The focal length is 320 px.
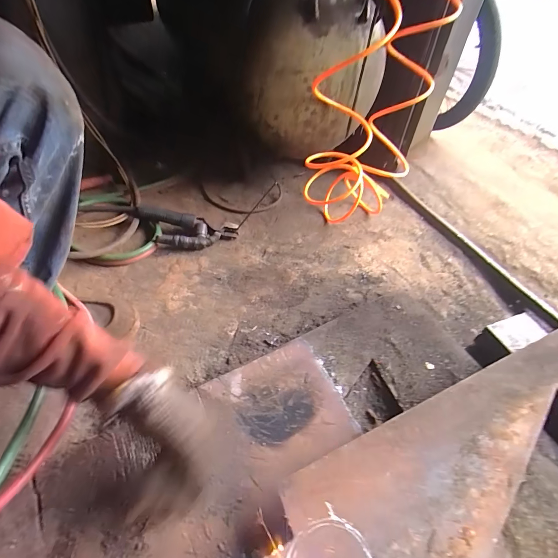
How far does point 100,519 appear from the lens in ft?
1.25

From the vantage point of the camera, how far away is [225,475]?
1.371 feet

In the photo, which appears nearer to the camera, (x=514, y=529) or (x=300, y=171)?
(x=514, y=529)

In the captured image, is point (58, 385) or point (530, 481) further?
point (530, 481)

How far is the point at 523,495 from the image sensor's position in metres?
0.41

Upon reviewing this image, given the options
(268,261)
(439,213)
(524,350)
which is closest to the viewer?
(524,350)

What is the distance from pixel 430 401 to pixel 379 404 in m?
0.08

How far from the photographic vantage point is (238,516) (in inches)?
15.42

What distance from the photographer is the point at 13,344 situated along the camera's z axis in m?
0.31

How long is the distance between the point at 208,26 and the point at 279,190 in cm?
68.1

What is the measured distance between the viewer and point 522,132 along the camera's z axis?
148.8 centimetres

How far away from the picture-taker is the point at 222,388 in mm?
484

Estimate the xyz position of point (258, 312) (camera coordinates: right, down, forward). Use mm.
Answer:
(-40, 66, 625)

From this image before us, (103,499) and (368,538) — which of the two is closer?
(368,538)

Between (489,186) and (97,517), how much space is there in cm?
114.1

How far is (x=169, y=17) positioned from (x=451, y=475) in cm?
153.0

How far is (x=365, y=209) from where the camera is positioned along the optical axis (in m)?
0.82

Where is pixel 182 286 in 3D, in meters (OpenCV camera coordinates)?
(-0.197, 0.015, 0.651)

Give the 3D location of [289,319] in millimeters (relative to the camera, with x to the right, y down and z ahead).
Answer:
(21, 78, 615)

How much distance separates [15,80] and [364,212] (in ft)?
2.29

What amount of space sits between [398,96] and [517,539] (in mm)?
820

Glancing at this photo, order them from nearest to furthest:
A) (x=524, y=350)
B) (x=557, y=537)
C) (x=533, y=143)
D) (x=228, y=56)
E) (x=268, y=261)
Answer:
1. (x=557, y=537)
2. (x=524, y=350)
3. (x=268, y=261)
4. (x=228, y=56)
5. (x=533, y=143)

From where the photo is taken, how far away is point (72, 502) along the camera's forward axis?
0.39m
